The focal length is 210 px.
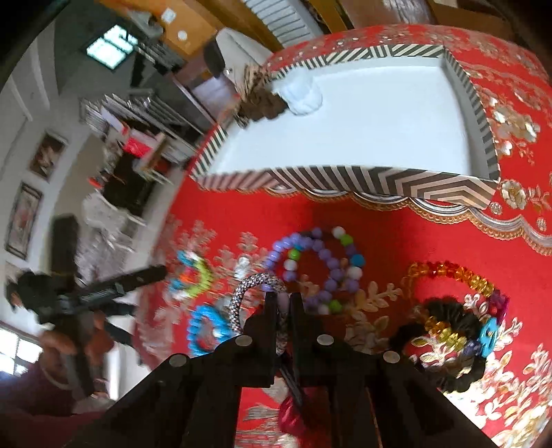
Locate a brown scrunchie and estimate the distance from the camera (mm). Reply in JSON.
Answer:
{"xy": [262, 103], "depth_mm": 262}

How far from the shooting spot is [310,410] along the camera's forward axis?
114mm

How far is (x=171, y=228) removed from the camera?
0.329m

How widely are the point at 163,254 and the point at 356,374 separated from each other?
340 mm

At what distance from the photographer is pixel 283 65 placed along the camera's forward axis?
35.7cm

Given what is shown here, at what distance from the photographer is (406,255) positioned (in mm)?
128

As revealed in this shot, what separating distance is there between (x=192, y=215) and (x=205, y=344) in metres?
0.188

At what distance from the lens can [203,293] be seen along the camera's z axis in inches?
8.90

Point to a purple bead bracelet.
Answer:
(317, 265)

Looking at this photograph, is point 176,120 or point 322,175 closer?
point 322,175

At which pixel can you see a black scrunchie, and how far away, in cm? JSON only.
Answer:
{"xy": [453, 313], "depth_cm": 8.9}

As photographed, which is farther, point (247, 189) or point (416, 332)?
point (247, 189)

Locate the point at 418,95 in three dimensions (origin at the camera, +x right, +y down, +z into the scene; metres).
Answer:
(0.153, -0.163, 0.150)

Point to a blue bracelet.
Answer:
(206, 327)

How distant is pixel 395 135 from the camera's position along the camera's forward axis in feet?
0.510

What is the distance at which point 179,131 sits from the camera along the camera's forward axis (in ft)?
6.244

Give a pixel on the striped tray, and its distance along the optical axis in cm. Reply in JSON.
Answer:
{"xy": [345, 179], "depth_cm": 14.8}

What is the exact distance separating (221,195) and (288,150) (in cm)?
10.7

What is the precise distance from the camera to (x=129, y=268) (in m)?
2.433

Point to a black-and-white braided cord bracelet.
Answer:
(245, 286)

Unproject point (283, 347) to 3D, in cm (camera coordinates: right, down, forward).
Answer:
(0.3, 6.2, 11.9)

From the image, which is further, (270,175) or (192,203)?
(192,203)

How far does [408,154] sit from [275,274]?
0.157 m
